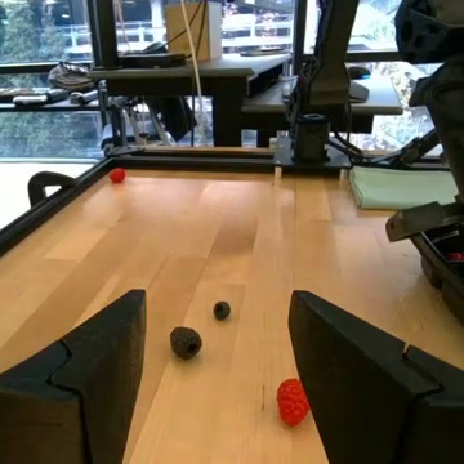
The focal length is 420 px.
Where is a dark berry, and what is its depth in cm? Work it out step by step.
Pixel: (186, 342)
Edge pixels: (186, 328), (186, 360)
Apparent size = 360 - 328 = 32 px
Real size: about 2.6 cm
Distance from the camera = focal length * real size / apparent size = 420 * 2.6 / 32 = 34.1 cm
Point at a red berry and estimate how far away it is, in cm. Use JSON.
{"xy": [291, 400], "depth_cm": 28.1}
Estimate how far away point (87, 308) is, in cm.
41.0
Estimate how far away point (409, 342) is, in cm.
34.8
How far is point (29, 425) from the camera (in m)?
0.043
